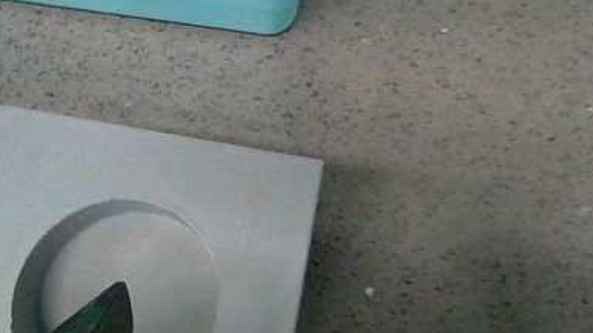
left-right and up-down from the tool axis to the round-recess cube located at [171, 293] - Left 5 cm; down 4 cm
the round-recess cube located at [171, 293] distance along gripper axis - 4 cm
